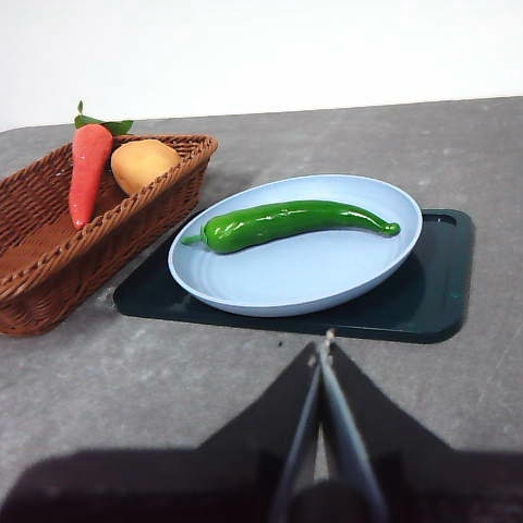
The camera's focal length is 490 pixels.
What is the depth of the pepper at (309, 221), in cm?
40.7
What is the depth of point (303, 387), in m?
0.101
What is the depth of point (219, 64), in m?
0.762
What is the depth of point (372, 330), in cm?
31.5
